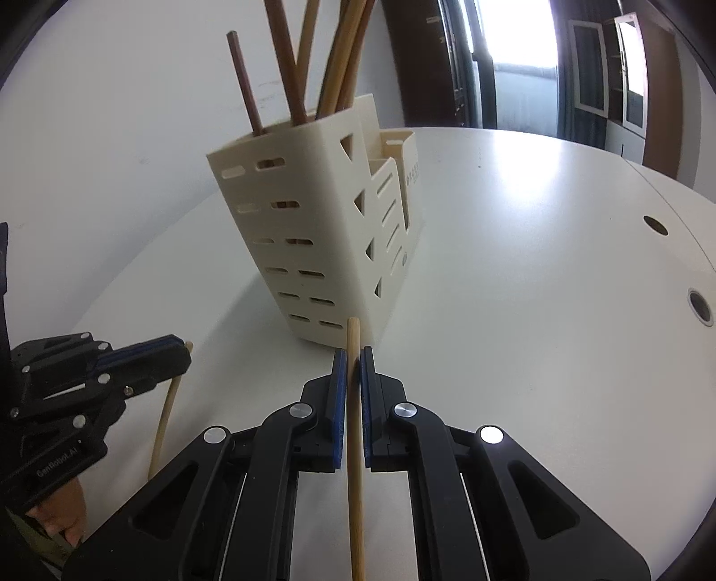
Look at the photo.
| depth of the cream holder at <313, 233> | 5.2 inches. |
| 3D dist the cream holder at <313, 233> to the darker chopstick at <355, 469> | 4.3 inches. |
| the darker chopstick at <355, 469> depth value | 3.7 inches. |
| the surface at <253, 321> depth estimate | 10.2 inches. |
